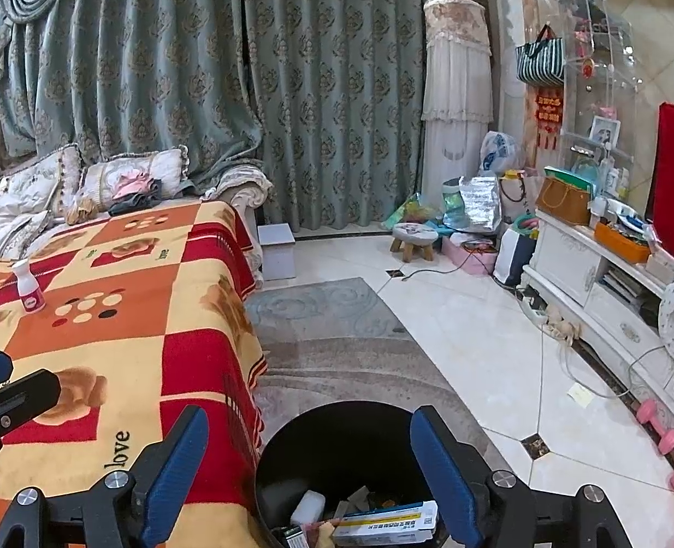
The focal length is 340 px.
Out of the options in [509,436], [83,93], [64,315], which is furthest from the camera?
[83,93]

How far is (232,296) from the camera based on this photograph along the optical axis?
0.590 meters

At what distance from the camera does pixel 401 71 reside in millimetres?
2029

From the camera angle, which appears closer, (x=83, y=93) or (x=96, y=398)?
(x=96, y=398)

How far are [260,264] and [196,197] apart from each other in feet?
1.568

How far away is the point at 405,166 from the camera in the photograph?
2340 millimetres

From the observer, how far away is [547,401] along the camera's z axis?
942 millimetres

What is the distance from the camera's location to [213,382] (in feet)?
1.155

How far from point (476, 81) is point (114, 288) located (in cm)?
229.4

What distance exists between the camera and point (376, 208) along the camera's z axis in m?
2.430

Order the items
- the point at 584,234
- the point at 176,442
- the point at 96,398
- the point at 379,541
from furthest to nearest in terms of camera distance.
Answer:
1. the point at 584,234
2. the point at 96,398
3. the point at 379,541
4. the point at 176,442

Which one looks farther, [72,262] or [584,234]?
[584,234]

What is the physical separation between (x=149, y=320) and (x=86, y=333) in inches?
4.43

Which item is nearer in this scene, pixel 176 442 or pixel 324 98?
pixel 176 442

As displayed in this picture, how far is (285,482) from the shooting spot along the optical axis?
33.6 cm

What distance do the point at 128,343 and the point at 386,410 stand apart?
35.6 centimetres

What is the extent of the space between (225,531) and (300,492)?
189 mm

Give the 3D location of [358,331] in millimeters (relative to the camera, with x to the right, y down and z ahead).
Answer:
(80, 216, 1255)

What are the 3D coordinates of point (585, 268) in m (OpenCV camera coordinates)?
(1.091, -0.071, 1.186)

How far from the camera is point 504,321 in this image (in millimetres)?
1377

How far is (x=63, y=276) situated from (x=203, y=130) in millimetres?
1406

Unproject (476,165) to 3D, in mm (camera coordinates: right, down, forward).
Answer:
(940, -751, 2070)

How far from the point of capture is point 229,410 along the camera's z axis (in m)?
0.329
